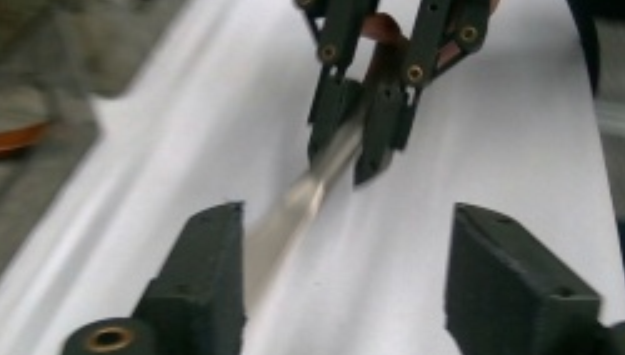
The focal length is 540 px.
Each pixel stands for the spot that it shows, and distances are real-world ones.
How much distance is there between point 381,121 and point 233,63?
0.502 feet

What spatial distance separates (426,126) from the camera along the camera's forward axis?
0.986 feet

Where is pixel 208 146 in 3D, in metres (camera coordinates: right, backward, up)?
(-0.055, -0.286, 0.016)

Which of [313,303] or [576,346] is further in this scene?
[313,303]

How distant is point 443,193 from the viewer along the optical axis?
0.27 metres

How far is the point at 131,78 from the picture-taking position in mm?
315

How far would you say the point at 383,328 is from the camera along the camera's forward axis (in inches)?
8.49

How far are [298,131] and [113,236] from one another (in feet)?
0.36

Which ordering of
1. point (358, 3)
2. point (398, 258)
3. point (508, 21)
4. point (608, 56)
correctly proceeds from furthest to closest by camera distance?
point (608, 56), point (508, 21), point (398, 258), point (358, 3)

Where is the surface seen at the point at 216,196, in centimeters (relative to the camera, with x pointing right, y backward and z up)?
(-4.7, -26.2, -0.9)

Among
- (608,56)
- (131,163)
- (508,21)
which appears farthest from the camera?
(608,56)

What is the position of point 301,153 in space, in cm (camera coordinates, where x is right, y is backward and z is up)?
(-0.6, -28.4, 1.2)

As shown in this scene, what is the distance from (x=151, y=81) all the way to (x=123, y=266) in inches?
5.15

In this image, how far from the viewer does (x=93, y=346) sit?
0.07m

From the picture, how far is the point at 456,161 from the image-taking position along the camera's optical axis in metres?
0.28

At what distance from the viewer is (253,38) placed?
1.159ft

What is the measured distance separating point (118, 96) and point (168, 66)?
39 millimetres

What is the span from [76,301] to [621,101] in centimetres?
144.0

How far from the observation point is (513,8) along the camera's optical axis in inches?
15.24

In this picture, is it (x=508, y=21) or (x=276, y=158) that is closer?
(x=276, y=158)

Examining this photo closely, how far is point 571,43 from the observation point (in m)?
0.36

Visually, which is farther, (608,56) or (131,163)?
(608,56)

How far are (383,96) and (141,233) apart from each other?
124 mm
